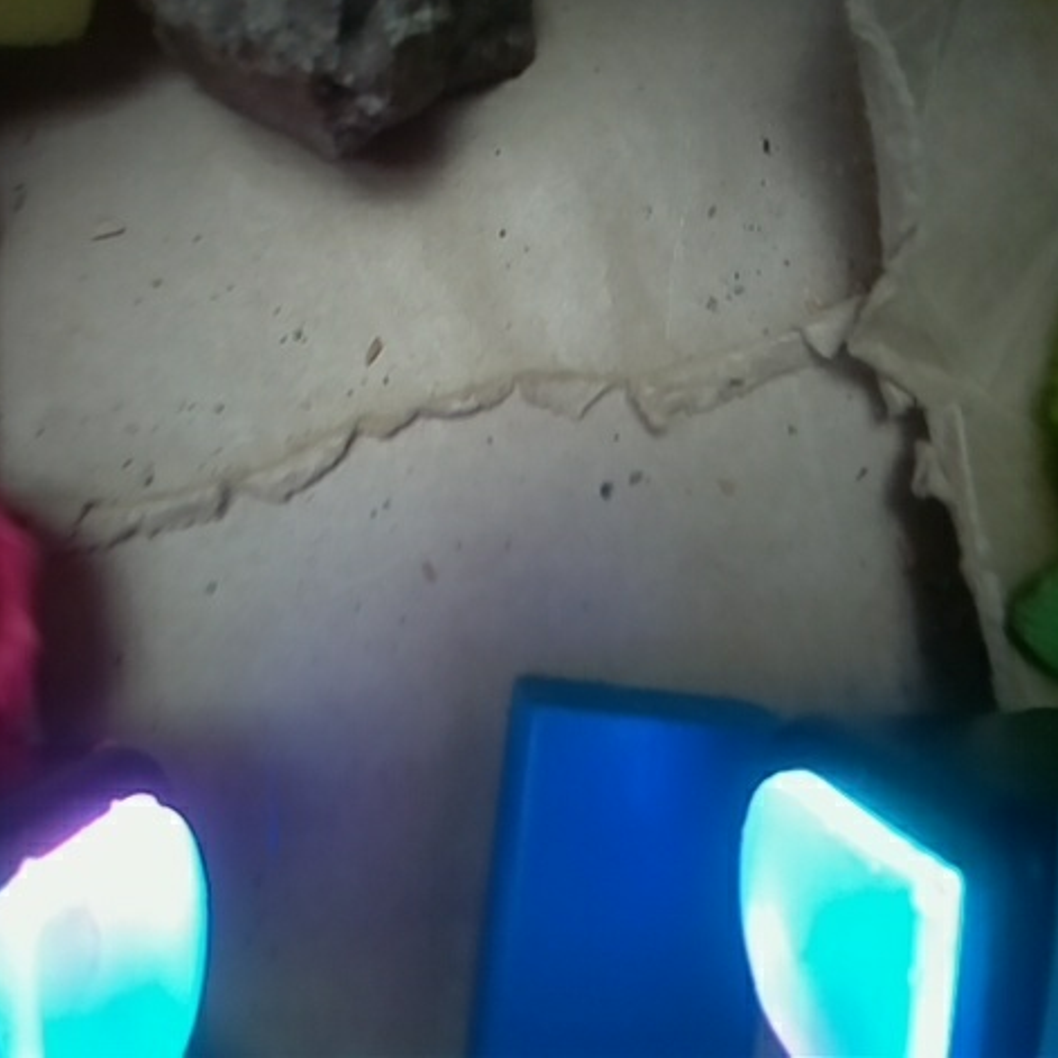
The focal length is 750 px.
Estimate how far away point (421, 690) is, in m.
0.09
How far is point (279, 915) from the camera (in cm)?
8.9
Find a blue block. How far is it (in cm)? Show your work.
Location: (614, 955)
Edge pixels: (493, 866), (738, 891)
Size in the image = √((738 − 493)² + (891 − 866)²) = 246 px
Physical size ≈ 2.7 cm
Depth = focal length × physical size / size in the image = 750 × 2.7 / 246 = 8.2 cm
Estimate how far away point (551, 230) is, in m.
0.09
